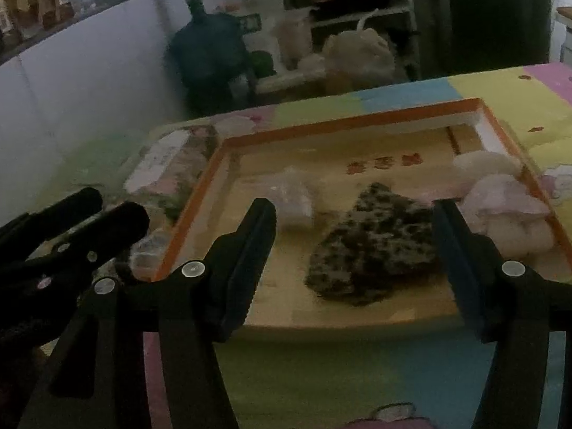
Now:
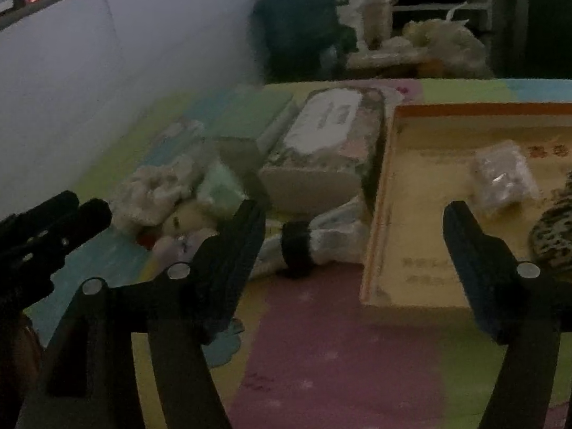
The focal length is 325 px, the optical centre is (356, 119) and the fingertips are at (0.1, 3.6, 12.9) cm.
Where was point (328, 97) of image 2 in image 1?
[166, 140]
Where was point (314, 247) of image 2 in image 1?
[132, 267]
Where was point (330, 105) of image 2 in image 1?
[163, 147]
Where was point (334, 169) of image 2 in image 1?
[144, 204]
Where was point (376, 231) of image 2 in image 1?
[169, 254]
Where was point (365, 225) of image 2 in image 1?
[165, 249]
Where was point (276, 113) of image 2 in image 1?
[125, 159]
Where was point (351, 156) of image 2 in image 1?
[158, 192]
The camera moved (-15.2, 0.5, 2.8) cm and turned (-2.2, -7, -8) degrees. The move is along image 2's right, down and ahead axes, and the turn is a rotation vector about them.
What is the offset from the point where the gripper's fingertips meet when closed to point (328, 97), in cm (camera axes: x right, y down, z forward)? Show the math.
Same point in image 1: (166, 140)
Lens distortion: too large to triangulate
Depth by eye: about 32.7 cm
Right of the camera = (x - centre x) * depth / focal length = (328 - 356) * 32.7 / 325 = -2.8 cm
Down from the camera = (y - centre y) * depth / focal length = (97 - 119) * 32.7 / 325 = -2.2 cm
From the fingertips = (right, down, depth) - fingertips = (-2.8, -2.2, 32.7) - (0.1, 3.6, 12.9) = (-2.9, -5.8, 19.8) cm
Would the fingertips close on that exact spot? no
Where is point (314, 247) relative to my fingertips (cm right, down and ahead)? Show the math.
Same point in image 1: (132, 267)
Lens distortion: too large to triangulate
Depth by eye: about 20.7 cm
Right of the camera: about -2.8 cm
Down from the camera: about 8.7 cm
From the fingertips = (right, down, depth) - fingertips = (-2.8, 8.7, 20.7) - (0.1, 3.6, 12.9) = (-2.9, 5.1, 7.8) cm
Would the fingertips close on that exact spot? no
